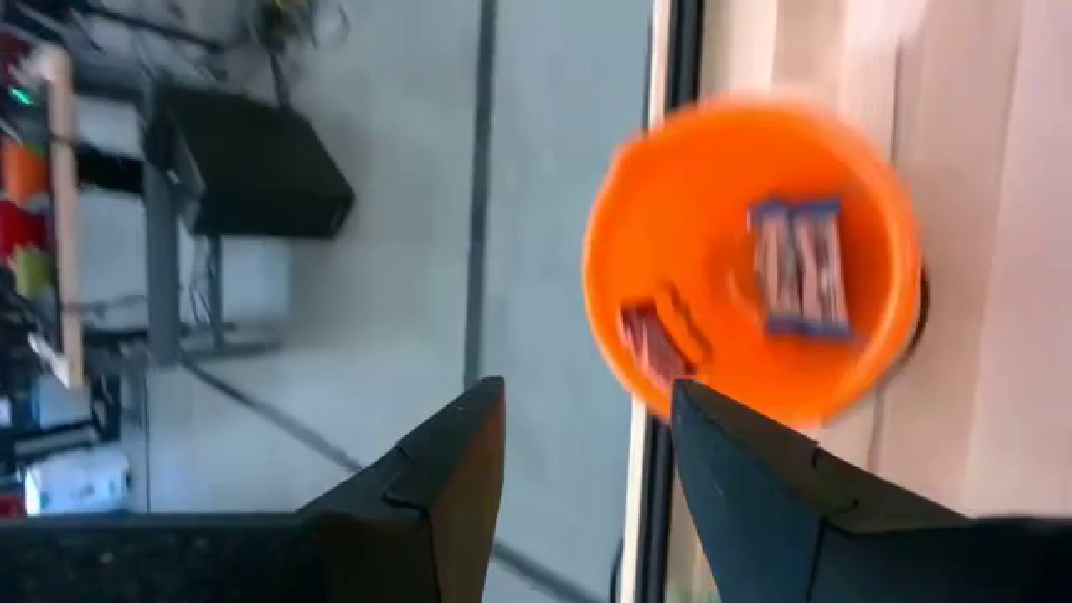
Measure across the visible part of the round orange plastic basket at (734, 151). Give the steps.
Real size: about 16.6 cm
Edges: (584, 248), (920, 274)
Size in the image = sqrt((920 - 584)^2 + (274 - 248)^2) = 337 px
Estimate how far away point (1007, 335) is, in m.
0.303
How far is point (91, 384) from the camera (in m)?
4.049
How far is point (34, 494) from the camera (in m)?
3.713
